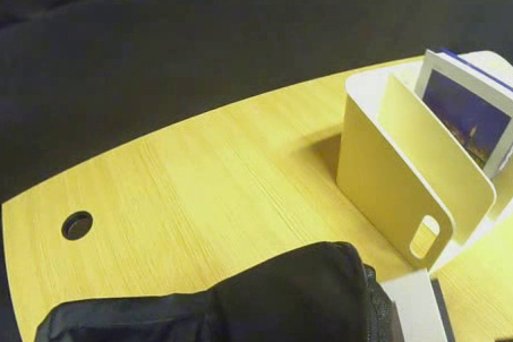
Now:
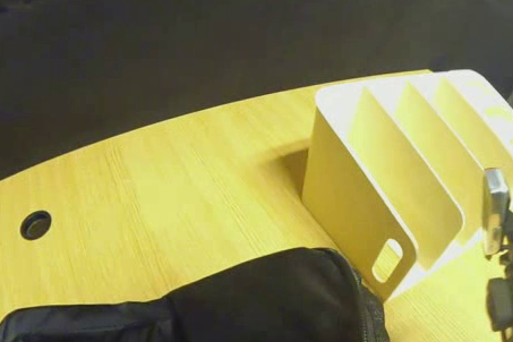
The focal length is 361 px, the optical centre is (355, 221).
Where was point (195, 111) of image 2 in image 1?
[224, 105]
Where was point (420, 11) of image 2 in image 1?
out of view
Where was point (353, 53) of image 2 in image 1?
[373, 41]
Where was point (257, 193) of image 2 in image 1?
[293, 180]
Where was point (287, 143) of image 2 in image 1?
[317, 130]
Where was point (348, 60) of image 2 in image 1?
[368, 48]
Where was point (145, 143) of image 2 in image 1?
[178, 139]
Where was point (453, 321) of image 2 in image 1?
[488, 292]
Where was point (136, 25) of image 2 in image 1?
[161, 26]
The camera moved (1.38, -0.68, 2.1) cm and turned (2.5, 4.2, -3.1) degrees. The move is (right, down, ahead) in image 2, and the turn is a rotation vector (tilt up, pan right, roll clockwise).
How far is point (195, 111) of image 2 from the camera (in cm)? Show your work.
In image 1: (224, 105)
Lens distortion: too large to triangulate
Depth ≈ 59.1 cm
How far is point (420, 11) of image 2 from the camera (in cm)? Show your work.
In image 1: out of view, so can't triangulate
Depth ≈ 65.2 cm
